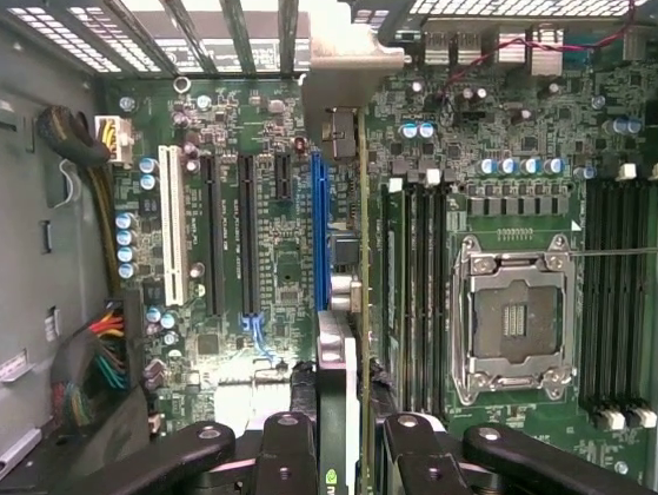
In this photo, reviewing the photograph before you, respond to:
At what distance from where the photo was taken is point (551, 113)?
273mm

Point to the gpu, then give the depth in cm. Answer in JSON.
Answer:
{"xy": [341, 367], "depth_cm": 13.4}

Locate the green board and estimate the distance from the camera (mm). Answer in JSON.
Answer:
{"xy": [272, 274], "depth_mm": 267}

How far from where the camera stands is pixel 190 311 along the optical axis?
0.264 meters

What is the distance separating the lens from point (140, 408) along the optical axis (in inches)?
9.26

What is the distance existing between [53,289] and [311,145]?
0.486ft

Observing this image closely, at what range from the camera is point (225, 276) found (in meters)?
0.264

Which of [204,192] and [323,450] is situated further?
[204,192]

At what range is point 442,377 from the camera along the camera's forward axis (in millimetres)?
281

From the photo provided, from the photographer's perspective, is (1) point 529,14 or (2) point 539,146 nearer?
(1) point 529,14

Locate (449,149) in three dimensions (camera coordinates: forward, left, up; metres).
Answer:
(0.267, -0.069, 0.057)

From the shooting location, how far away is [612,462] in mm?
300

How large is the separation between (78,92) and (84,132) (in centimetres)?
3.1

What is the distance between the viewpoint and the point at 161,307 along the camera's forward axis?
0.855 feet

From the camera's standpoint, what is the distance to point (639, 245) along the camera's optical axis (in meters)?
0.281

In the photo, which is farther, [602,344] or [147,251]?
[602,344]

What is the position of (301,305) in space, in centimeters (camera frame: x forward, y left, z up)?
(27.0, 1.6, -3.4)

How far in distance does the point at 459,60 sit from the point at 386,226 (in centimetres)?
9.8

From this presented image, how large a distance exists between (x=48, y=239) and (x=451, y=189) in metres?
0.201
